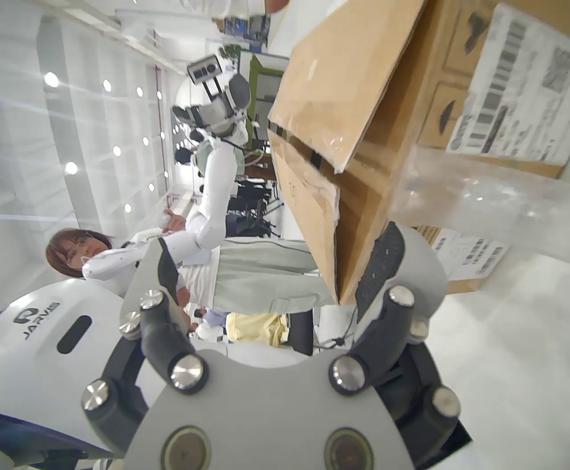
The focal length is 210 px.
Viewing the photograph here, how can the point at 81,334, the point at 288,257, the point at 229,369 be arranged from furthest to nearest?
the point at 288,257 → the point at 81,334 → the point at 229,369

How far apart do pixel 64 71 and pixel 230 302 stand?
17.220 ft

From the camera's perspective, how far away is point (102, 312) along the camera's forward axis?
1.223 ft

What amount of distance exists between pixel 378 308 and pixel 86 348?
449 mm

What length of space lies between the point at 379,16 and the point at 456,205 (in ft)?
0.42

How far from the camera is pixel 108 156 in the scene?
4.48 meters

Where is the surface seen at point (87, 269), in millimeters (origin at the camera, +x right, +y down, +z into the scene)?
(-462, 108, 510)

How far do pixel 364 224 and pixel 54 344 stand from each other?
456 mm

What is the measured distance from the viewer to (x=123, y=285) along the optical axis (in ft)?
1.80

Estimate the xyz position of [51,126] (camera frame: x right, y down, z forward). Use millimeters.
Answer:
(-3708, -1653, 3287)

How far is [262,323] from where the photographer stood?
1.36 m

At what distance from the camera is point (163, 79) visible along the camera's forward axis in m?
5.83

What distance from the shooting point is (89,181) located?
4.06 m

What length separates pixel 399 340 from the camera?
0.07 m

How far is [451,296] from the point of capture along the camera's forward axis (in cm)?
24.5

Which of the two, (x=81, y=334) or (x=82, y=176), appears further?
(x=82, y=176)

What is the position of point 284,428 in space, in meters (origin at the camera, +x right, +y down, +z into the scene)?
(0.002, 0.046, 0.046)

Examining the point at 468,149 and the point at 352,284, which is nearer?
the point at 468,149

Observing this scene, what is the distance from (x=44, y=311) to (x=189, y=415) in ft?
1.48

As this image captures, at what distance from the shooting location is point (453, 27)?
8.7cm

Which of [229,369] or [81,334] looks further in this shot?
[81,334]

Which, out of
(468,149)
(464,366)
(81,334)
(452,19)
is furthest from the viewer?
(81,334)
